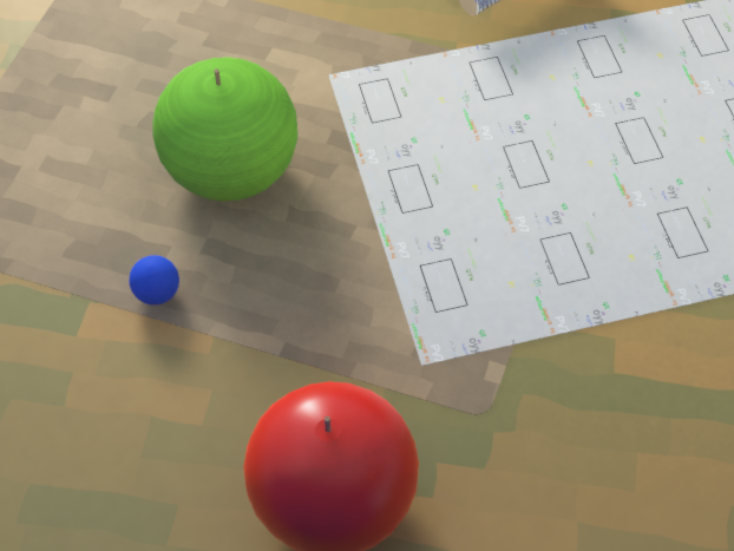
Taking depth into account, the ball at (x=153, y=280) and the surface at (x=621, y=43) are 325 mm apart.
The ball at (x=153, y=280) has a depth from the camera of 744 mm.
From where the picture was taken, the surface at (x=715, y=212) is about 791 mm away.
